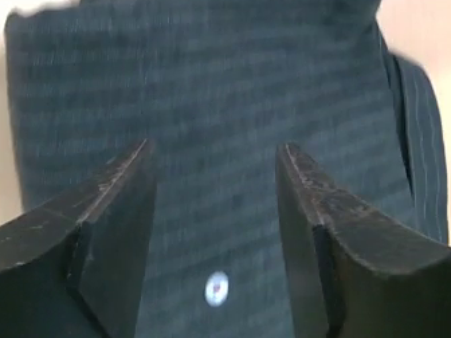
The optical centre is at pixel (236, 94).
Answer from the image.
**Question:** In centimetres, how far is the pale button from the fingertips along x, y and z, given camera axes x right, y up, z forward? Positive values mean it lies in that axis's positive direction from the fingertips.
**Answer:** (0.2, -7.5, 9.6)

